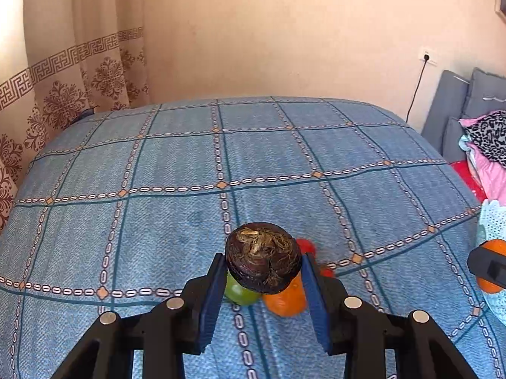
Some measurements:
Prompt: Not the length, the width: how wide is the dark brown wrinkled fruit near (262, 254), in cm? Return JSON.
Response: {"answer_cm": 4.0}

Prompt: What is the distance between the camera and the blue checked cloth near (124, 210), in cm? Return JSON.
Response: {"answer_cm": 23.3}

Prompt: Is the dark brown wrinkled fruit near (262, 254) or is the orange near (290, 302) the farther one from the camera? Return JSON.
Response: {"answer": "orange"}

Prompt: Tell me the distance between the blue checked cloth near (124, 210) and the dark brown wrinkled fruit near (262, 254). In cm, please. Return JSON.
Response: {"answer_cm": 20.2}

